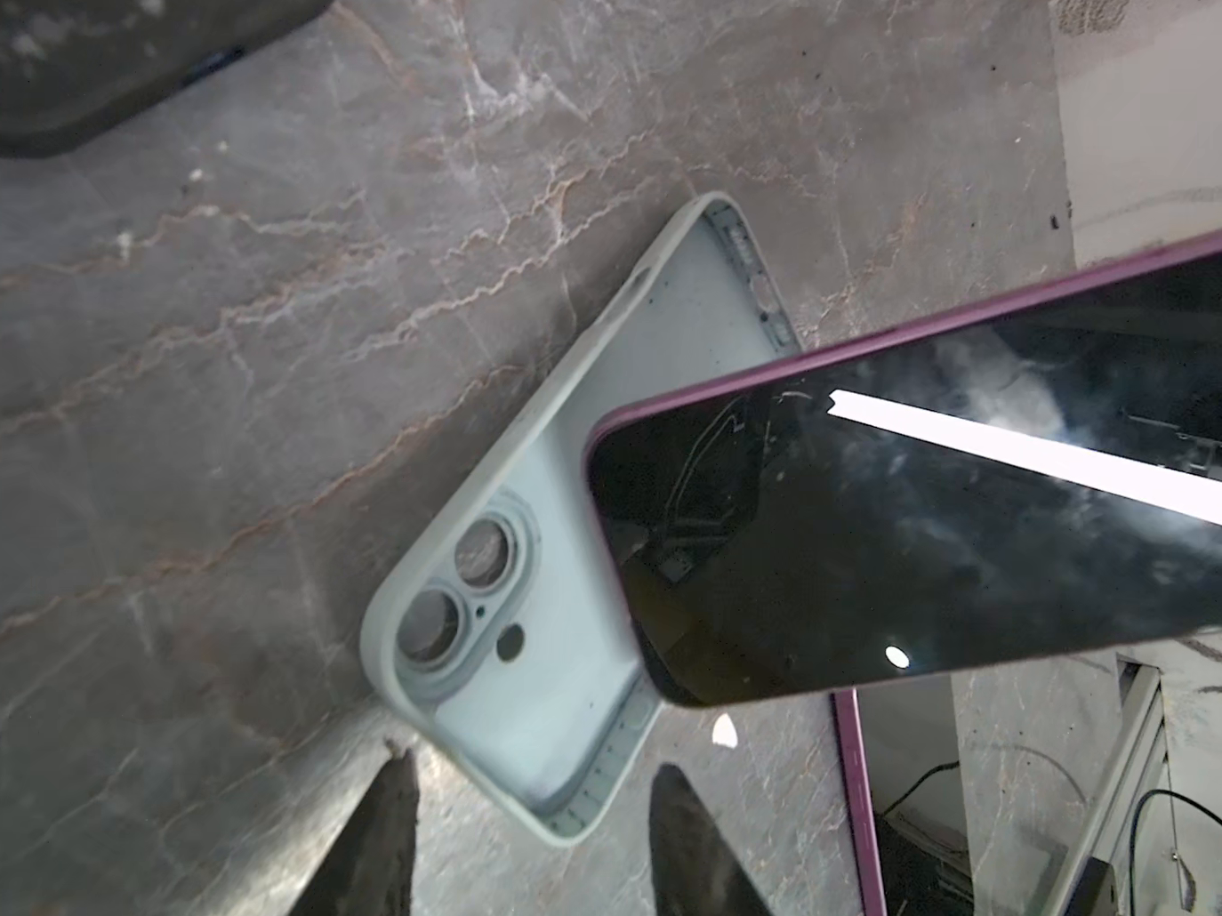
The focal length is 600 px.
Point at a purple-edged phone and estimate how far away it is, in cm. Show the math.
Pixel: (968, 490)
Opposite edges: (968, 307), (1068, 652)
Span in pixels = √((1068 - 968)² + (652 - 307)²) = 359 px
Real span ≈ 6.7 cm
Depth = focal length × real span / span in pixels = 600 × 6.7 / 359 = 11.2 cm
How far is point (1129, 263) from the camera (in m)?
0.097
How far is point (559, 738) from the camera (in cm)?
14.0
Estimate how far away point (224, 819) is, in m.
0.100
